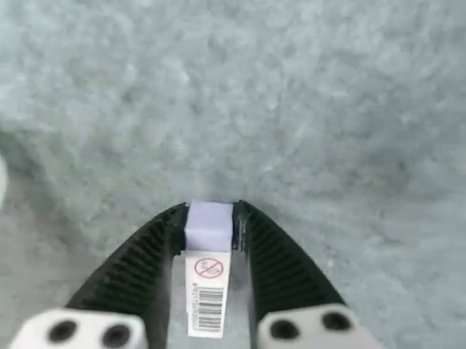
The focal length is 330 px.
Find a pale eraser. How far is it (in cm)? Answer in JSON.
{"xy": [209, 231], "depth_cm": 11.6}
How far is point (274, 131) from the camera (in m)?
0.115
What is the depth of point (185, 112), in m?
0.114
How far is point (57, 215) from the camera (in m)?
0.137
